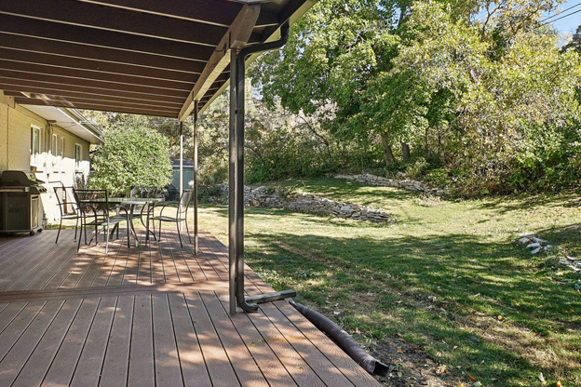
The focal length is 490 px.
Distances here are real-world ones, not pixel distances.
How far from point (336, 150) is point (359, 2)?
5.45m

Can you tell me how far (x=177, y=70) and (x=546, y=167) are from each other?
8926mm

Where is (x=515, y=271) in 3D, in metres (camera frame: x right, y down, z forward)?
(2.85, 0.98, 6.13)

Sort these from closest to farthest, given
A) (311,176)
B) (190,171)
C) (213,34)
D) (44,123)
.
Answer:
(213,34)
(44,123)
(311,176)
(190,171)

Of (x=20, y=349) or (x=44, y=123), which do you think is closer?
(x=20, y=349)

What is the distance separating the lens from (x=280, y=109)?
79.2ft

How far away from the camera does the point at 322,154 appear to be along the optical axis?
1903 centimetres

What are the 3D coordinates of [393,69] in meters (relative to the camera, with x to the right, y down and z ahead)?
(3.23, -3.90, 15.08)

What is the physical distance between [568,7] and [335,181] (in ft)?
30.5

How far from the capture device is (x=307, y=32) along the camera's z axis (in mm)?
15908

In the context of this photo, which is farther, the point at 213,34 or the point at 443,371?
the point at 213,34

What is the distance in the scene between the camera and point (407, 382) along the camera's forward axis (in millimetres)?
3183

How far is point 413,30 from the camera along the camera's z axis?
15.2 metres

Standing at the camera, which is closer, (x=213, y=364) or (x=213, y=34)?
(x=213, y=364)

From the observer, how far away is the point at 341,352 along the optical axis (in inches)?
118

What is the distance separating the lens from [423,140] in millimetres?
16923

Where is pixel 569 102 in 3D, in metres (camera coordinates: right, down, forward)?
(6.54, -2.13, 11.23)

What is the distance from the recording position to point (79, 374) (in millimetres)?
2594

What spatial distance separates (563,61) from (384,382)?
37.7 feet

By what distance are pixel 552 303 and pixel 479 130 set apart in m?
8.04

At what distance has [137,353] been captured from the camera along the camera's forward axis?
2.90m

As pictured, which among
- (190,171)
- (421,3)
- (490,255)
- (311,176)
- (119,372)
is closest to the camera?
(119,372)

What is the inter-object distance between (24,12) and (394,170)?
1429cm
